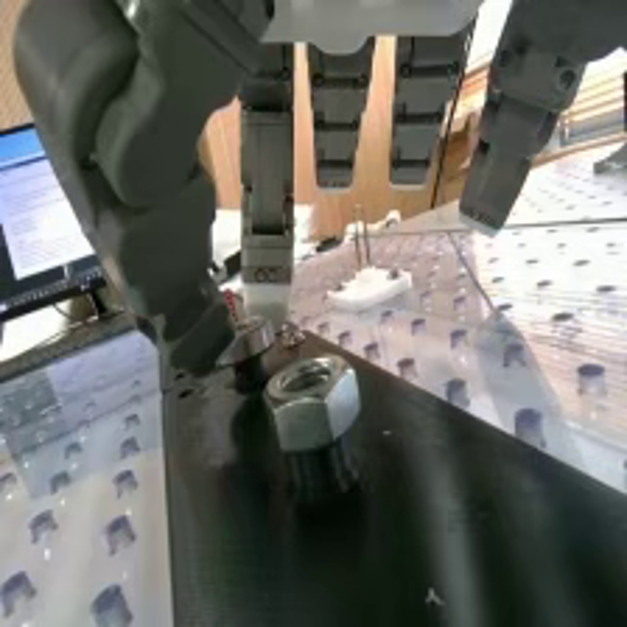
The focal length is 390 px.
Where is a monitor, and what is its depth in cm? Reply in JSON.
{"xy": [46, 258], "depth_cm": 89.9}
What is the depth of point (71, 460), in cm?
15.3
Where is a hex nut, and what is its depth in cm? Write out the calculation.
Location: (312, 404)
Opposite edges: (304, 362), (325, 447)
Apparent span = sqrt((325 - 304)^2 + (447 - 362)^2) = 88 px
True span ≈ 1.8 cm
Distance from the camera = focal length * true span / apparent span = 390 * 1.8 / 88 = 8.0 cm
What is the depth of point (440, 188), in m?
3.379
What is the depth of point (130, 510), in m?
0.110
